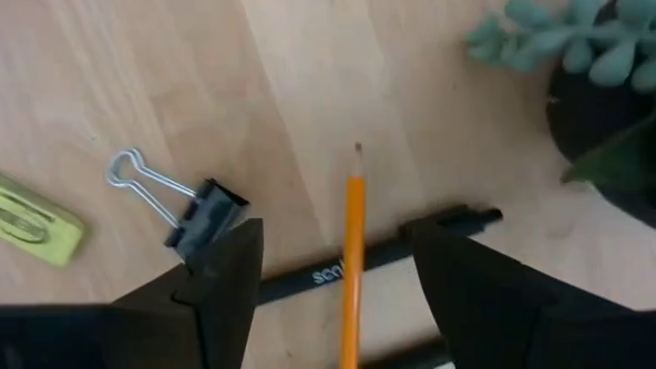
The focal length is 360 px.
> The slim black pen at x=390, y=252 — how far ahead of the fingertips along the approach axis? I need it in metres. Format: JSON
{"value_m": 0.034}
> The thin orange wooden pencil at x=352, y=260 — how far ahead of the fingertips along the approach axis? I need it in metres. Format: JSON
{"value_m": 0.026}
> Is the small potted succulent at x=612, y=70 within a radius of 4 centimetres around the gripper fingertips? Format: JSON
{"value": false}
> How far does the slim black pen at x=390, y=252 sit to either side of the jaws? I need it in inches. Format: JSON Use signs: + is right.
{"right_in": 1.0}
